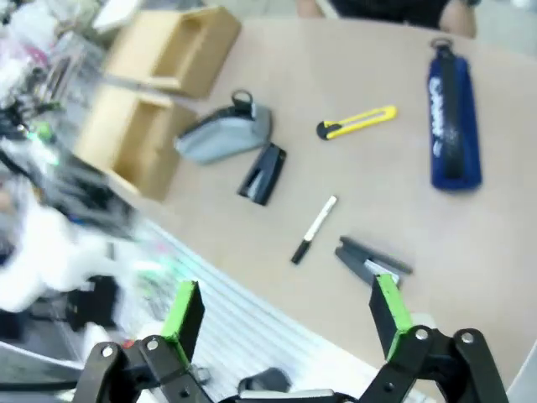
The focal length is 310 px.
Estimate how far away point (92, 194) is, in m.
2.357
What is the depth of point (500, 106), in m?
0.369
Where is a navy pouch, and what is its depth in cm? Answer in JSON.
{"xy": [456, 165], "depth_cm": 33.9}
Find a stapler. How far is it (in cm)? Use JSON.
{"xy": [256, 188], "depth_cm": 57.5}
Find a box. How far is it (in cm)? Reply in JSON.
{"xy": [169, 50], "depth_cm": 78.8}
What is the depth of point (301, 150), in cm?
56.4
